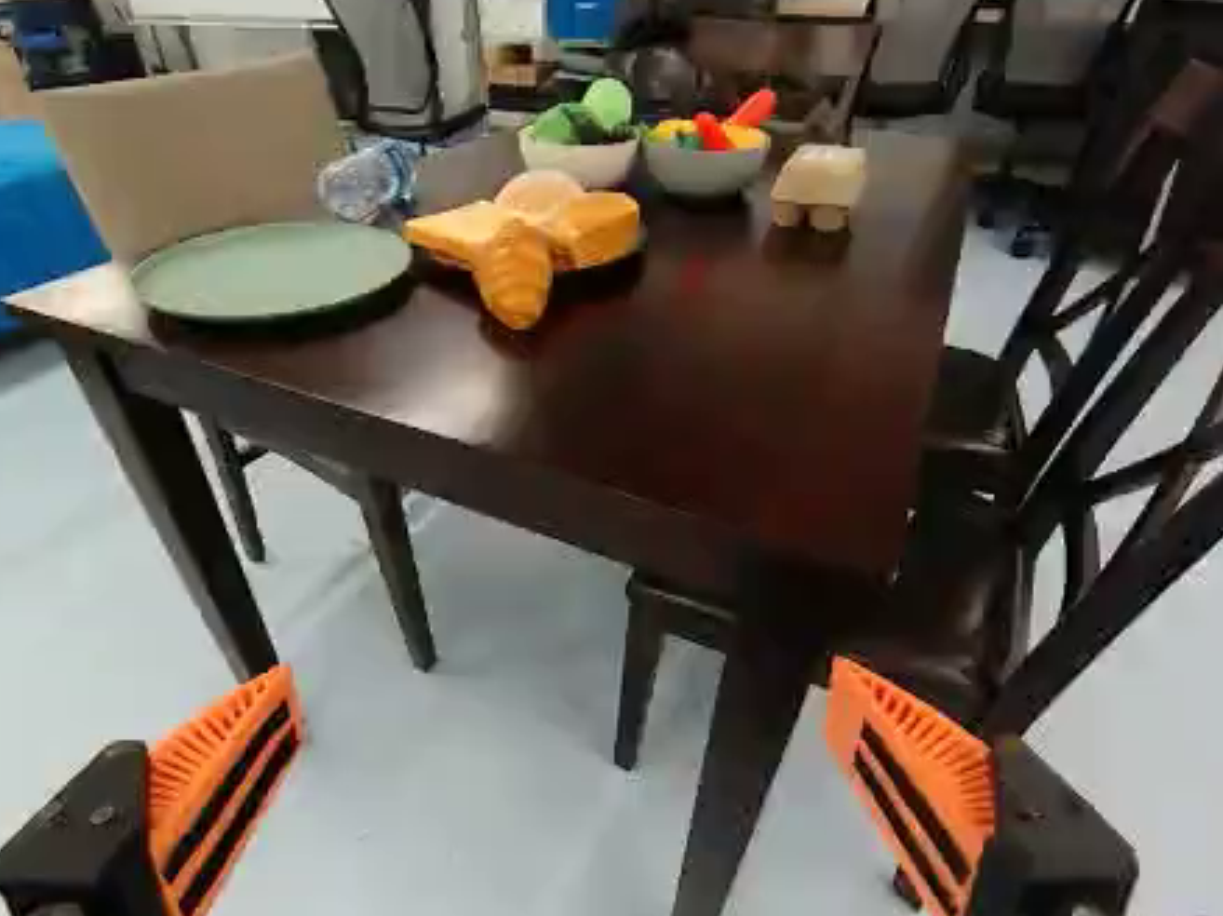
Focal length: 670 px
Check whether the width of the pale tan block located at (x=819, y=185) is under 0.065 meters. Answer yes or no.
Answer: No
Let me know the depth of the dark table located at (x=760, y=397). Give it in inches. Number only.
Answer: 18.3
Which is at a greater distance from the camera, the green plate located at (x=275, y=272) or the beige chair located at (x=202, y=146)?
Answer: beige chair
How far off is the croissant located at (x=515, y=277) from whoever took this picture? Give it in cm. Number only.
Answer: 53.9
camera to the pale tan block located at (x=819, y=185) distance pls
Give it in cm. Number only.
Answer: 72.5
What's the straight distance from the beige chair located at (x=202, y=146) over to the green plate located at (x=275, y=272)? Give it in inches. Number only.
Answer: 23.7
